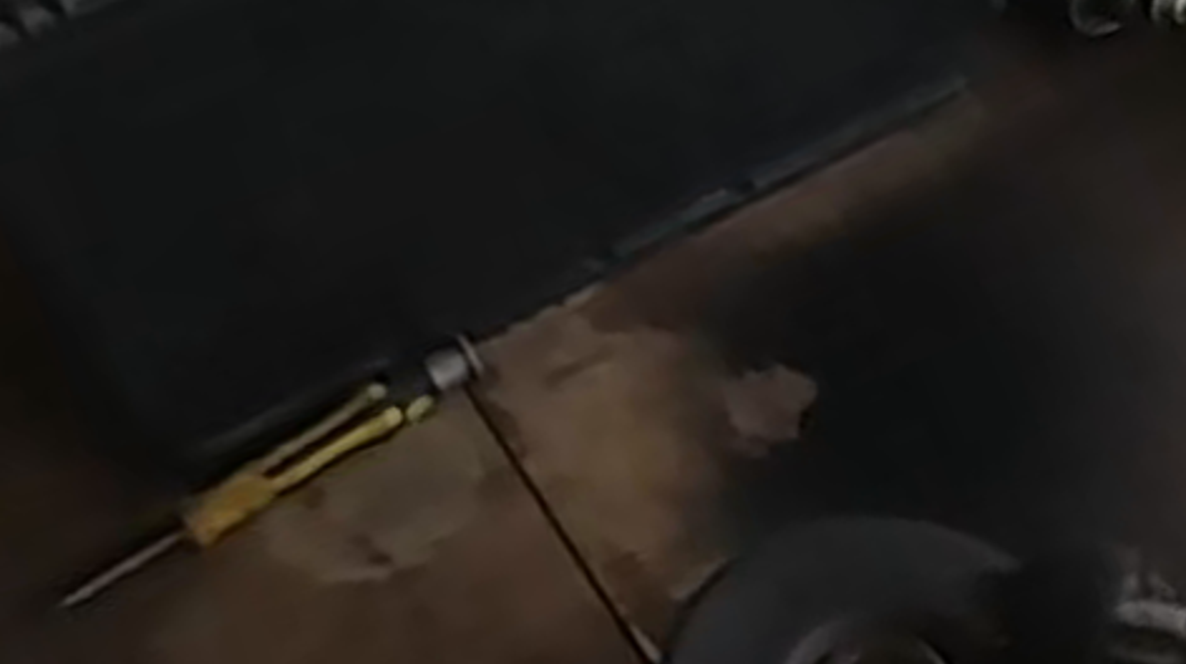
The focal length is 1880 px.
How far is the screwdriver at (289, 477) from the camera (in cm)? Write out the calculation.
Edges: (62, 610), (474, 353)
Physical span parallel to the image plane ≈ 14.1 cm
Apparent span = √((474 - 62)² + (610 - 353)²) = 486 px
Distance from the camera = focal length × physical span / apparent span = 1880 × 14.1 / 486 = 54.5 cm
